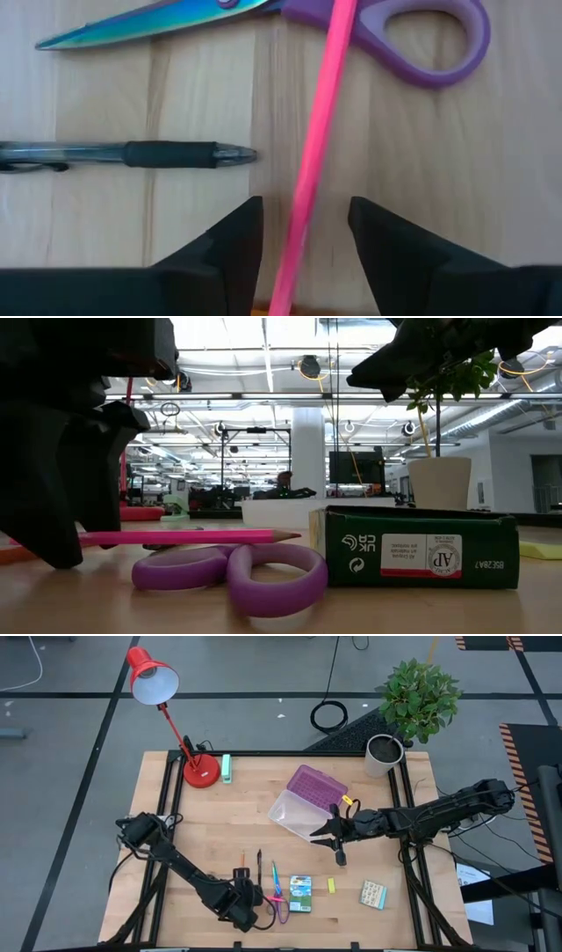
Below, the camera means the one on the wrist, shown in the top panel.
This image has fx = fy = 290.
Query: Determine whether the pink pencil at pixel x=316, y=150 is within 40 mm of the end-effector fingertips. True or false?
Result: True
